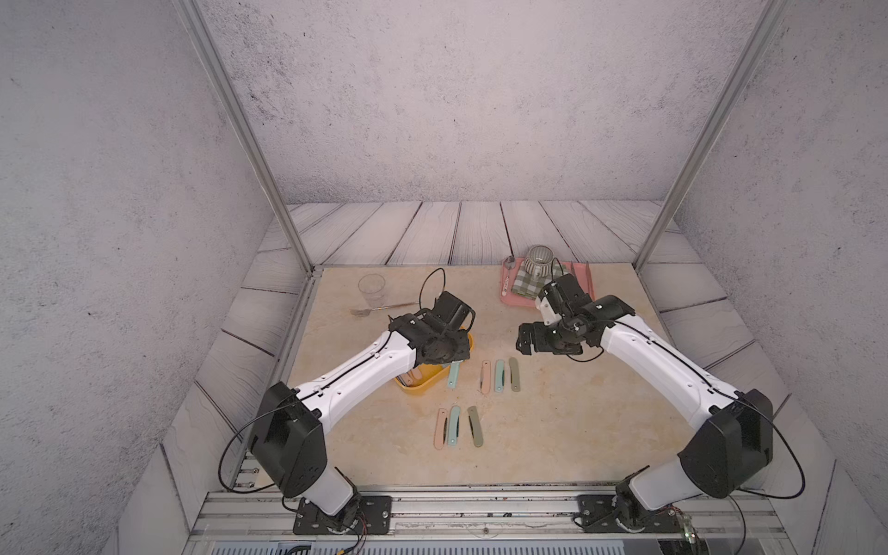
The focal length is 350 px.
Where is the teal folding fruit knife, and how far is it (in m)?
(454, 411), 0.890 m
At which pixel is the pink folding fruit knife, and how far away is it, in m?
(485, 380), 0.951 m
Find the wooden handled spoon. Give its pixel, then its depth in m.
(363, 312), 1.099 m
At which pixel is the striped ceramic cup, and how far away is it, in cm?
(539, 259), 122.1 cm
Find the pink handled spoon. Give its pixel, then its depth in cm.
(509, 261), 123.1 cm
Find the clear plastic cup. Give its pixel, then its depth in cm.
(373, 285), 112.5 cm
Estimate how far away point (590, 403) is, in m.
0.913
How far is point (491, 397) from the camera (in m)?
0.925
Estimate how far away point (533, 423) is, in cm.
88.0
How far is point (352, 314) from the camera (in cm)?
109.4
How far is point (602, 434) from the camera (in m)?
0.860
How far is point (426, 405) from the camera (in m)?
0.915
